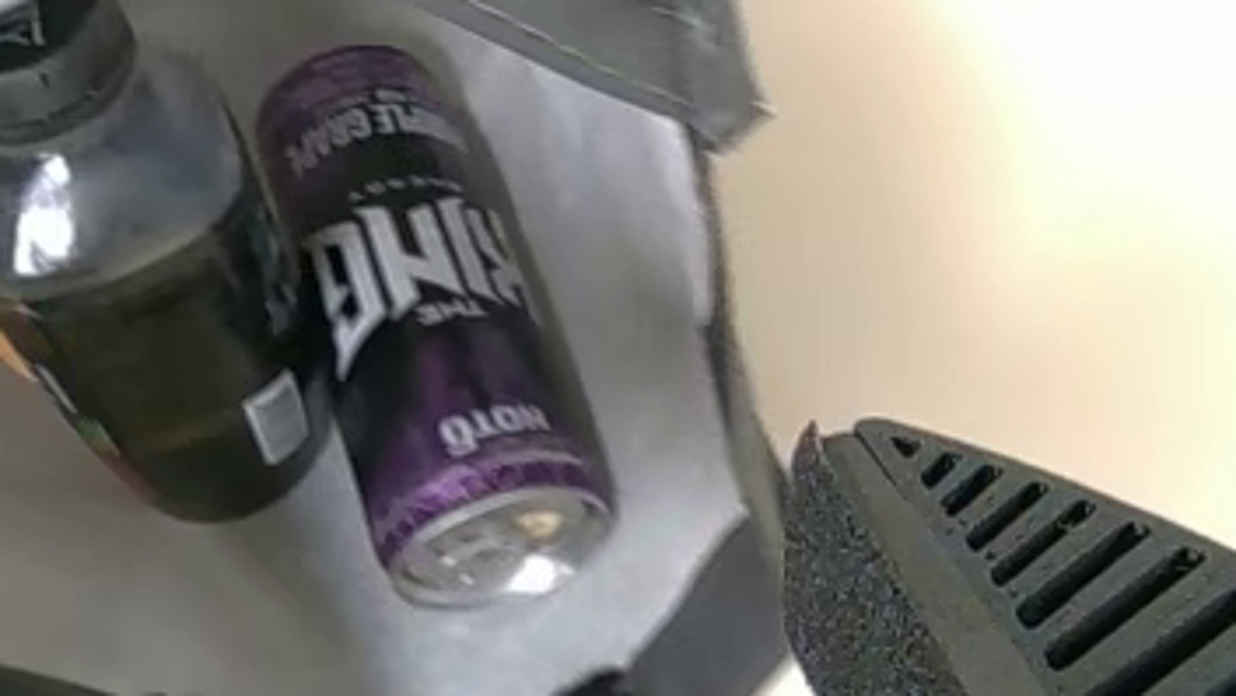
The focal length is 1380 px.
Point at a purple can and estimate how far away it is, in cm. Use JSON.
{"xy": [470, 442], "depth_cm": 31.6}
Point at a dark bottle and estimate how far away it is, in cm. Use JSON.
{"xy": [120, 243], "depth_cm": 28.7}
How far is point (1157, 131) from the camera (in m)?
0.37
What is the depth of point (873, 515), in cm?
9.9
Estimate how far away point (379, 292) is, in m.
0.34
